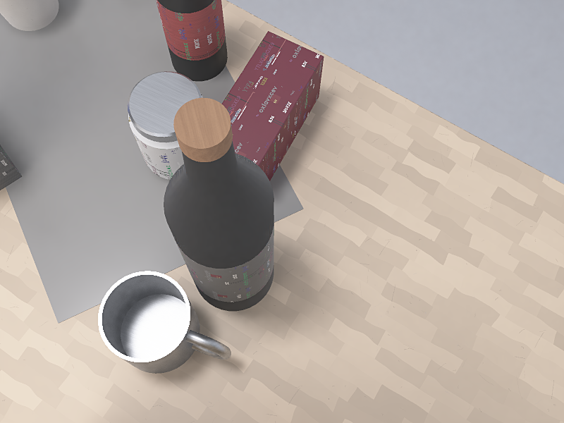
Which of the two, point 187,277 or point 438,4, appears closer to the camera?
point 187,277

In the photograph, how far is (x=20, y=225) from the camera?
64.5cm

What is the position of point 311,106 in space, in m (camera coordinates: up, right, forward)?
(0.109, 0.031, 0.685)

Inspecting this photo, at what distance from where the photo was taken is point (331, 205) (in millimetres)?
657

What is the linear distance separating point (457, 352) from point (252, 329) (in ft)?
0.621

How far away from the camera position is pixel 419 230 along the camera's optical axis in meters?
0.649

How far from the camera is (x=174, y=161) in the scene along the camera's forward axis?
2.016 ft

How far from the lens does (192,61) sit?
2.190 feet

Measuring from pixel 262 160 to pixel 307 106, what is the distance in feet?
0.346

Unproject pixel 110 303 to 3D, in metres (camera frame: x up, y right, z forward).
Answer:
(-0.077, -0.144, 0.558)

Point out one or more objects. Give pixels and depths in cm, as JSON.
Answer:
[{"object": "bottle", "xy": [220, 210], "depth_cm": 41.4}, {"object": "jar", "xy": [158, 118], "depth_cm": 57.7}]

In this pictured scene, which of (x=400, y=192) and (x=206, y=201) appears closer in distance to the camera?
(x=206, y=201)

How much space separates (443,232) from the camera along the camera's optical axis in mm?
649

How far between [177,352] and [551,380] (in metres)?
0.337

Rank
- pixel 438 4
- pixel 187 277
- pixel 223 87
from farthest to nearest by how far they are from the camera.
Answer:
pixel 438 4 → pixel 223 87 → pixel 187 277

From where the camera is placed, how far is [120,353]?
0.531m

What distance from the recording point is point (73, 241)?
0.640 m

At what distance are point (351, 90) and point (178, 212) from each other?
33.1 cm
